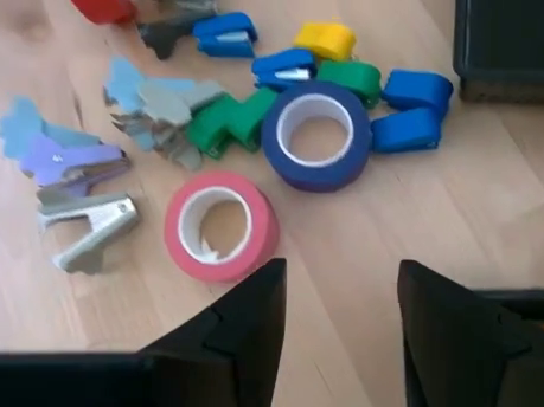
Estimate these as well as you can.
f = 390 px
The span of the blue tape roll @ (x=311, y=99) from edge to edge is 6.0 cm.
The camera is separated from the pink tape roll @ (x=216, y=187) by 21.5 cm.
